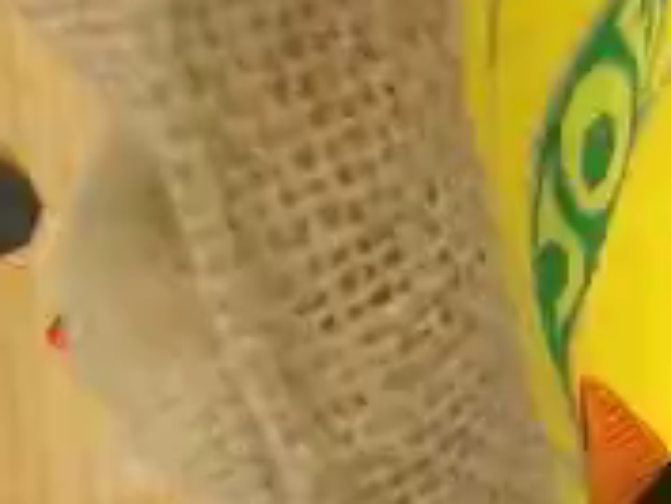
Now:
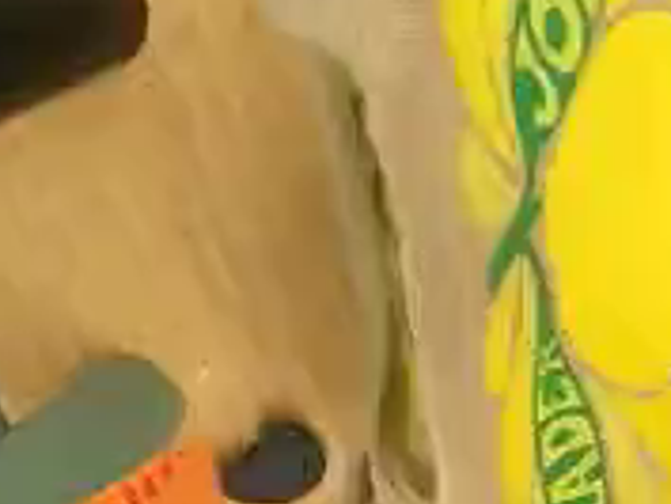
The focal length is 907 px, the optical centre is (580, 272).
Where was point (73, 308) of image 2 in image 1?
out of view
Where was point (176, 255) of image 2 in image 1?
out of view
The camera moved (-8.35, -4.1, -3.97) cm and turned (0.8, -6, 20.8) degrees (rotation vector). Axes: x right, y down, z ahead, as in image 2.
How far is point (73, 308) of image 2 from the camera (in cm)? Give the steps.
In image 1: out of view, so can't triangulate
Depth by eye ≈ 56.7 cm
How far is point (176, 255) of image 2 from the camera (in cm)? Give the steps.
In image 1: out of view, so can't triangulate
Depth by eye ≈ 55.1 cm
